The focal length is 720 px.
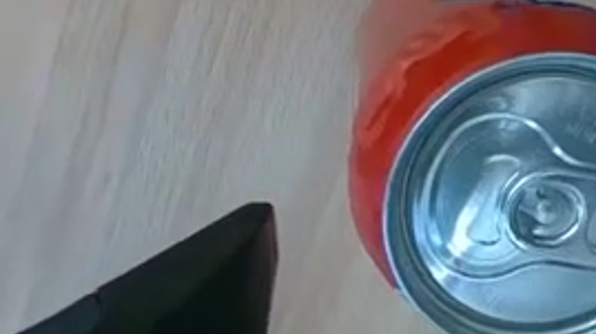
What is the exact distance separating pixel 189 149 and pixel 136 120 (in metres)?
0.052

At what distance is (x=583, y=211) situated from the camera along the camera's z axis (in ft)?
0.362

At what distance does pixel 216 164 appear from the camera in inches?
9.65

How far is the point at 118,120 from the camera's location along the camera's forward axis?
11.34 inches

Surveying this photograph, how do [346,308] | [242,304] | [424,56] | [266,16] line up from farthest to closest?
[346,308]
[266,16]
[424,56]
[242,304]

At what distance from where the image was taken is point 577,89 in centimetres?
10.4

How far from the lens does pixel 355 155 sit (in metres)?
0.122

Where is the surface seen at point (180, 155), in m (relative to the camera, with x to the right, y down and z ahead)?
(-0.037, -0.004, 0.245)

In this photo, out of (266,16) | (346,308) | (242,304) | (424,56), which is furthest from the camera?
(346,308)

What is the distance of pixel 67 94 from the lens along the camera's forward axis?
0.286 meters

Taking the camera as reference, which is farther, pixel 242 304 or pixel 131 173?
pixel 131 173

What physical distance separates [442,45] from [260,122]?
5.21 inches

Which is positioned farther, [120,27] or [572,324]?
[120,27]

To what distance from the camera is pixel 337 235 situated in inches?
9.99

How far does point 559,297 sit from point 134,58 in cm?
20.3

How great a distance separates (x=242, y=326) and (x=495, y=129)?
0.151ft

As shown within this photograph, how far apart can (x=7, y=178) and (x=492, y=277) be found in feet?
0.764

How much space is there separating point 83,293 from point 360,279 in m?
0.123

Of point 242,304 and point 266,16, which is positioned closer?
point 242,304

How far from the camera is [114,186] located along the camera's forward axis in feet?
0.977

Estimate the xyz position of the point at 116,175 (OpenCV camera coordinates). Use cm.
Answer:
(-6.9, 0.3, 29.6)

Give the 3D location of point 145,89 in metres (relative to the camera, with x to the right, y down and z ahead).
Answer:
(-0.056, -0.030, 0.283)

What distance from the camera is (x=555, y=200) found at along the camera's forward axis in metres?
0.110
